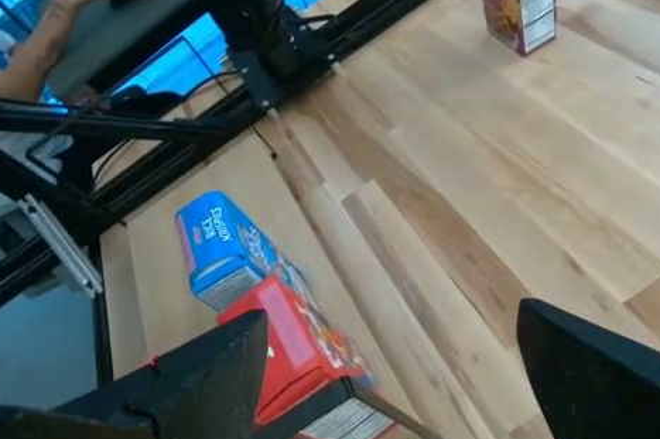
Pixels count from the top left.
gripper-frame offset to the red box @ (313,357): 3 centimeters to the left; 8 centimeters down; 9 centimeters forward
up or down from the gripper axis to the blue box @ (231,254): down
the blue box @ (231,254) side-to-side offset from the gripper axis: 8 centimeters to the left
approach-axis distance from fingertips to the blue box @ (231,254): 16 centimeters
